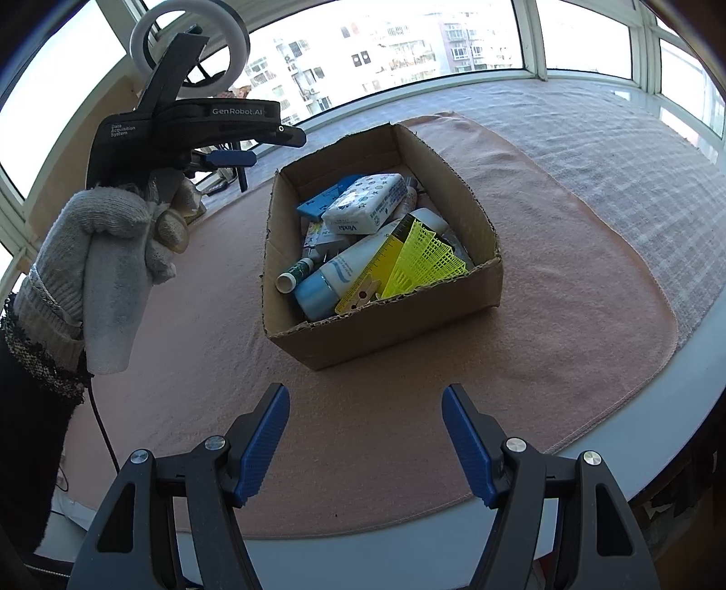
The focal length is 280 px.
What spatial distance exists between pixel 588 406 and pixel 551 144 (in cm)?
37.4

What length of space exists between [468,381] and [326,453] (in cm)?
11.5

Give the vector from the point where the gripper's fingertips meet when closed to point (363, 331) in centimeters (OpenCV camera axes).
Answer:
(-0.2, -2.6, 5.3)

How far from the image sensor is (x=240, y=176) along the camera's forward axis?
0.47 meters

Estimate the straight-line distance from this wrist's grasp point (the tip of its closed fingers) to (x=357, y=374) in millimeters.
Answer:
86

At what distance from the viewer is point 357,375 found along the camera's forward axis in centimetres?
21.3

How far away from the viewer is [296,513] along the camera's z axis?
6.72 inches

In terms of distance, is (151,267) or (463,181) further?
(463,181)

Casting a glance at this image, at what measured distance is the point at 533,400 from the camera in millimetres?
161

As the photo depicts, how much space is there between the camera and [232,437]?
7.6 cm

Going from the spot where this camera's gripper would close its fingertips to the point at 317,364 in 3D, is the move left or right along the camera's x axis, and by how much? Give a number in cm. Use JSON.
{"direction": "left", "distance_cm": 3.8}

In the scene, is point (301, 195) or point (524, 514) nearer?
point (524, 514)

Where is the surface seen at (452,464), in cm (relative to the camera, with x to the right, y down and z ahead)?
(5.8, 9.8, 16.0)

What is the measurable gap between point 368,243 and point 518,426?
0.18 meters

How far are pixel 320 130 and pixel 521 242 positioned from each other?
0.54 metres

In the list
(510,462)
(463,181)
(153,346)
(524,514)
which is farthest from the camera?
(153,346)

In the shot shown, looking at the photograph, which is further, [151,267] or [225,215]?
[225,215]

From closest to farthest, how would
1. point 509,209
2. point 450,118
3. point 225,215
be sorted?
1. point 509,209
2. point 450,118
3. point 225,215

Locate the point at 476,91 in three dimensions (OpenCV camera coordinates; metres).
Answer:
(0.261, -0.519, 0.457)

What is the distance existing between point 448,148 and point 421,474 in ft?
1.29

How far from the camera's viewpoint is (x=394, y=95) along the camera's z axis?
1.688ft

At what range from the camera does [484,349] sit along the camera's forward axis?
191mm

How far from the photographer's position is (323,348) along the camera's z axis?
19.3 centimetres

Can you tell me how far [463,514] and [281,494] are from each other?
0.14 meters

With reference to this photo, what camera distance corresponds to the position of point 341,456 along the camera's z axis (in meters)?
0.18

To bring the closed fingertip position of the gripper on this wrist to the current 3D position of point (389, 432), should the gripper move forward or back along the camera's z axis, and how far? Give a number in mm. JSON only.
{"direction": "forward", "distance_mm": 55}

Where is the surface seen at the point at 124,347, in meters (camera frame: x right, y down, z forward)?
(-0.156, 0.021, 0.131)
